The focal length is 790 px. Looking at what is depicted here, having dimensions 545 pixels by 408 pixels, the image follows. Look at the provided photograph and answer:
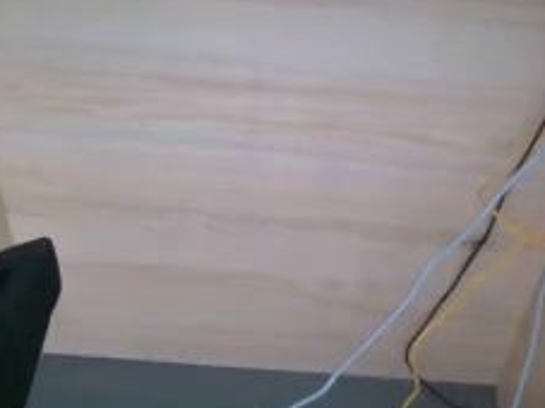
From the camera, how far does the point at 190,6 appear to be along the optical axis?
876 millimetres

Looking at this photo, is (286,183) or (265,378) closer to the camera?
(286,183)

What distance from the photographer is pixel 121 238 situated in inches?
42.82

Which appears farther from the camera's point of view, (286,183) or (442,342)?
(442,342)

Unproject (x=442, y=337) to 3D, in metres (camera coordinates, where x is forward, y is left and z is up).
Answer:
(1.155, -0.249, -0.196)

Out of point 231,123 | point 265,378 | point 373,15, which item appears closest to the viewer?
point 373,15

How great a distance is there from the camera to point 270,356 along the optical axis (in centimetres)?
121.5

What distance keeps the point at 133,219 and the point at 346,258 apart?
28.3 centimetres

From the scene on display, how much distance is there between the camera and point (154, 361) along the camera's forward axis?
4.034 ft

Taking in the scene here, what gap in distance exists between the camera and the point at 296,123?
955 mm

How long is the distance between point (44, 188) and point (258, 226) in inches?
10.69

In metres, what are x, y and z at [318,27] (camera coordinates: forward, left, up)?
(0.879, -0.050, 0.181)

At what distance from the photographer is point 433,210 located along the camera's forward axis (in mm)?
1017

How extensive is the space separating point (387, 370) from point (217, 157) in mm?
448

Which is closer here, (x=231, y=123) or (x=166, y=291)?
(x=231, y=123)

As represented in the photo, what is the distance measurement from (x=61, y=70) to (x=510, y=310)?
2.167ft

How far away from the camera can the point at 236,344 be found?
47.42 inches

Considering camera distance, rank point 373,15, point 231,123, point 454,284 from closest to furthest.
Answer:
point 373,15, point 231,123, point 454,284

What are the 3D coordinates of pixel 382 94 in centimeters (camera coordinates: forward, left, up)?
(92.3, -12.6, 11.8)

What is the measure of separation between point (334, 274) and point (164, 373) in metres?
0.316

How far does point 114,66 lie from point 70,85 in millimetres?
59

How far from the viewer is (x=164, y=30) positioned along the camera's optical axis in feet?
2.941

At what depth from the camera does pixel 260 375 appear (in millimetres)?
1213
